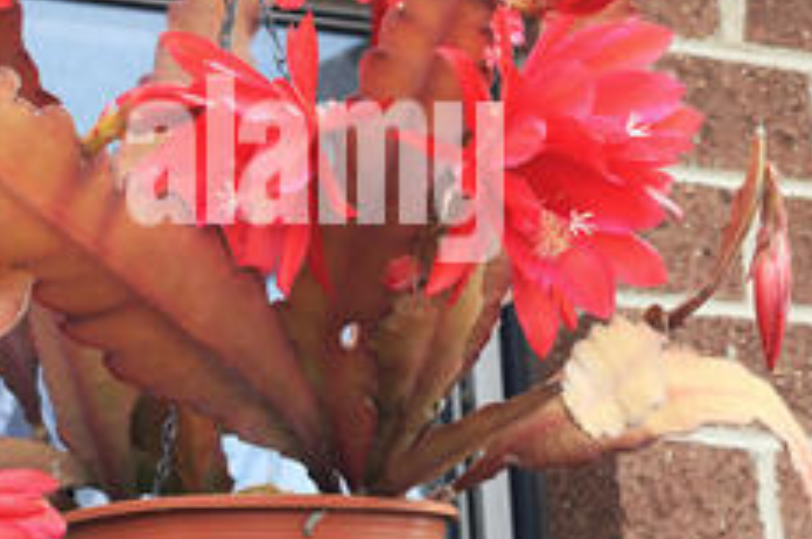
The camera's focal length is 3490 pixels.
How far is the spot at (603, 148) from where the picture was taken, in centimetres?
roughly 216.0 centimetres

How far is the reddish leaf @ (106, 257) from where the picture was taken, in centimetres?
roughly 211.9 centimetres

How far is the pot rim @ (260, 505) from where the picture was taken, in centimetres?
roughly 223.6 centimetres

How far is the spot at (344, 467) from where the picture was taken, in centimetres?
roughly 227.5 centimetres

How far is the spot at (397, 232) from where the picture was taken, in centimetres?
roughly 219.2 centimetres

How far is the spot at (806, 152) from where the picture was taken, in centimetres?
roughly 354.2 centimetres

